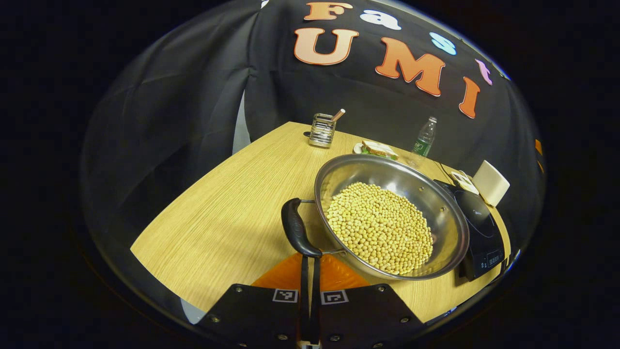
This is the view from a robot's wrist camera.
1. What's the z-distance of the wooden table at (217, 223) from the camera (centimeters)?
20.4 cm
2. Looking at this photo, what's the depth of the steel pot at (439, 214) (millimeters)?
237 mm
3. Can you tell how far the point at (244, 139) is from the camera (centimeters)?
82.5 cm
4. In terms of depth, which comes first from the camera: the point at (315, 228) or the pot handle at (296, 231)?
The pot handle at (296, 231)
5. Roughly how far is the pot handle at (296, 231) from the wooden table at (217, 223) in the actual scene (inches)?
6.2 in
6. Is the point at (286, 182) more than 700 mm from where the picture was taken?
Nope
